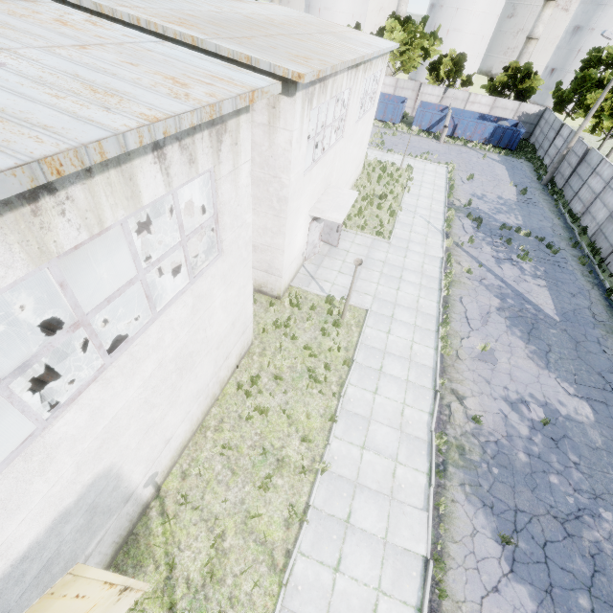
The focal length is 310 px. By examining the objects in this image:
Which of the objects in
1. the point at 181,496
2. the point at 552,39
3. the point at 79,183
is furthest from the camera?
the point at 552,39

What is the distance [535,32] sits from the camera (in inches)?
2087

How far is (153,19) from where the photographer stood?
780 centimetres

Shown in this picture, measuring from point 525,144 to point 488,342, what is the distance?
36974 millimetres

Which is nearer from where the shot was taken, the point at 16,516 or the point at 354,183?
the point at 16,516

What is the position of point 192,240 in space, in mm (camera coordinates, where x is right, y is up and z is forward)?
(-3338, 1913, 8938)

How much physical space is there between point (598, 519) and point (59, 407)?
1325 centimetres

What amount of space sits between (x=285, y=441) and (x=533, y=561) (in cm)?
696

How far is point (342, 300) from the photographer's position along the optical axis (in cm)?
1359

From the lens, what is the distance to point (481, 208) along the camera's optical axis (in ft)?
74.7

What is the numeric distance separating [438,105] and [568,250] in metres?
27.7

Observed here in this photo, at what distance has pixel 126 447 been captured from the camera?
5938 mm

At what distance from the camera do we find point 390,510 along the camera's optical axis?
26.9 ft

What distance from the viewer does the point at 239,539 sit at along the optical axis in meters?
7.41

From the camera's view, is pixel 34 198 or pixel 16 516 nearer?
pixel 34 198

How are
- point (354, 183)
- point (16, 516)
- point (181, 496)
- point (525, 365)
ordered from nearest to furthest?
point (16, 516), point (181, 496), point (525, 365), point (354, 183)

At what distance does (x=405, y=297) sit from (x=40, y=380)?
1355cm

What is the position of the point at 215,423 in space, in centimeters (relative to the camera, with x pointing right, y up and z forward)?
(-275, -356, 930)

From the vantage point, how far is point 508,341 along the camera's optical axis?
521 inches

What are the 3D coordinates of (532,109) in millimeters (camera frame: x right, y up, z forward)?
(27322, 23841, 37125)

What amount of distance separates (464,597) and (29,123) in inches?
451

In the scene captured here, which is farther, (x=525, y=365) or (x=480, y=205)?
(x=480, y=205)

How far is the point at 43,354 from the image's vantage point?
374 cm
